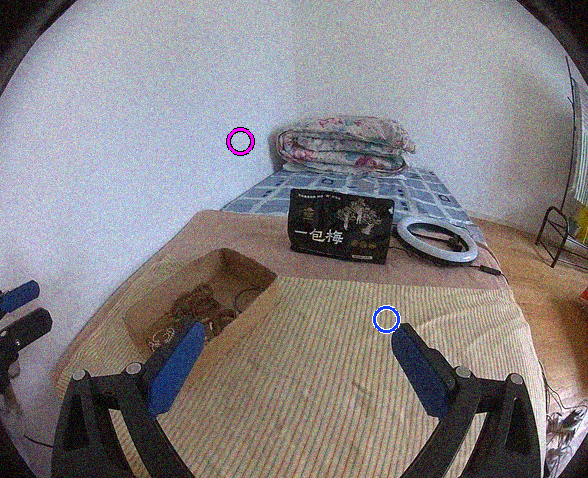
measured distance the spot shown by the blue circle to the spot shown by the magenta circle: 91.6 cm
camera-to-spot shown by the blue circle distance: 36.3 cm
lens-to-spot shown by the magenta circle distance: 89.6 cm
